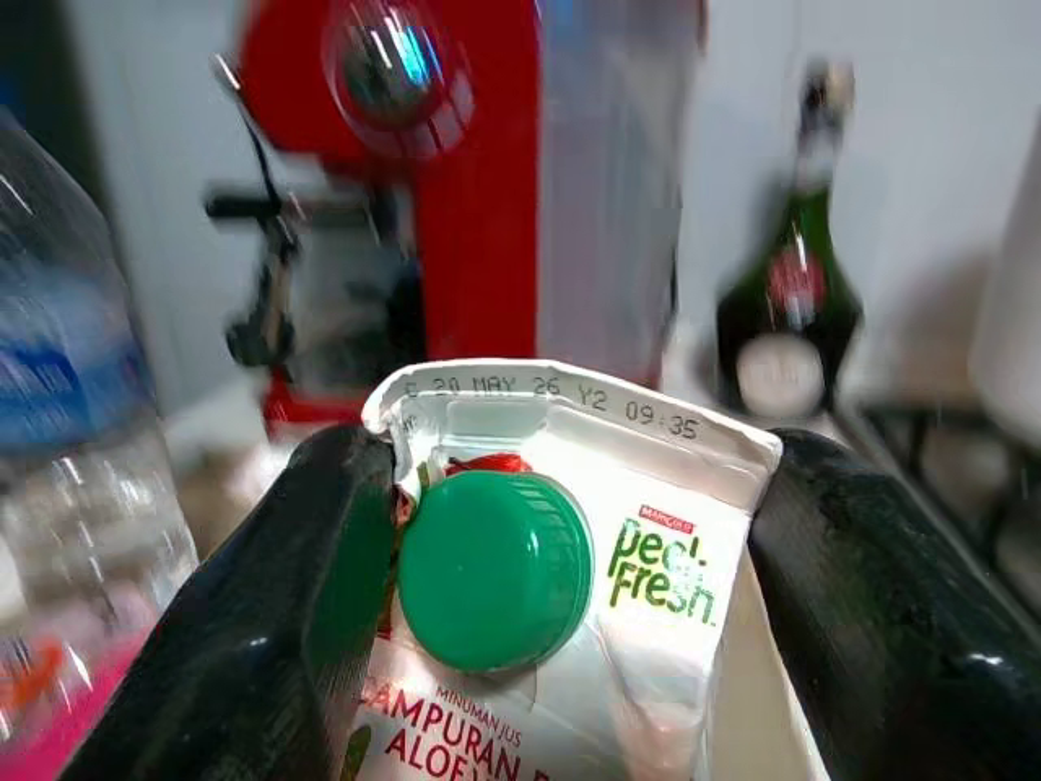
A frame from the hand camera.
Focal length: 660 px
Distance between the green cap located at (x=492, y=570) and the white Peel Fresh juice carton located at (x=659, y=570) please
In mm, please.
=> 24
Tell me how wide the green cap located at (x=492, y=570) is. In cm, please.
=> 2.6
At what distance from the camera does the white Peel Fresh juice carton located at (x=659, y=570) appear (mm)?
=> 90
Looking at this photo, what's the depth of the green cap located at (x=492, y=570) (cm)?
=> 8.2
